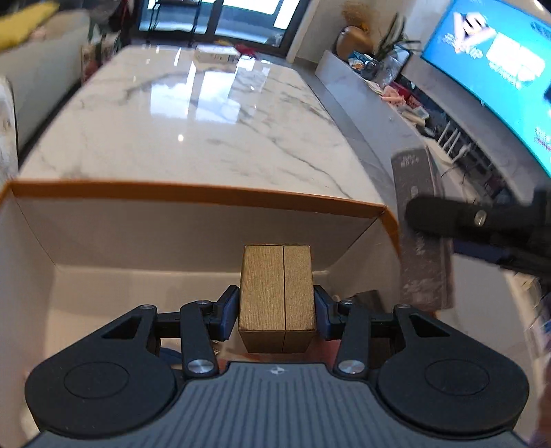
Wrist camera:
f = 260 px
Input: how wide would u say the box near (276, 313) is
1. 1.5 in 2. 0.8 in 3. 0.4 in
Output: 1. 1.5 in
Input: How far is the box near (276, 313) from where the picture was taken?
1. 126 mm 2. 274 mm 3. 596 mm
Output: 1. 126 mm
